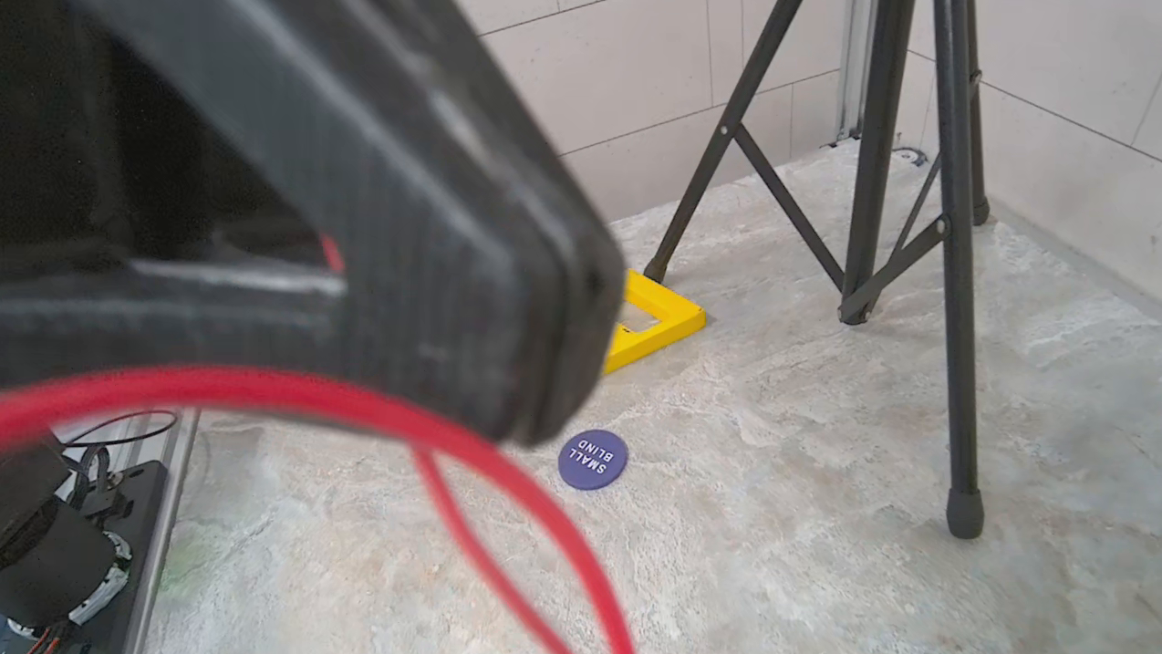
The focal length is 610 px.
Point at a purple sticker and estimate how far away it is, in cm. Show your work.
Pixel: (593, 456)
Opposite edges: (559, 459), (627, 459)
Size in pixels = 627 − 559 = 68 px
Actual size ≈ 4.9 cm
Depth = focal length × actual size ÷ size in pixels = 610 × 4.9 ÷ 68 = 44.0 cm
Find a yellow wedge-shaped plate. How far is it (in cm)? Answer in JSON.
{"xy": [679, 316], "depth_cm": 51.1}
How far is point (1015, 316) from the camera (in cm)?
46.8
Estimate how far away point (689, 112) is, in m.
0.704
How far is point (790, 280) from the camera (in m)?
0.543
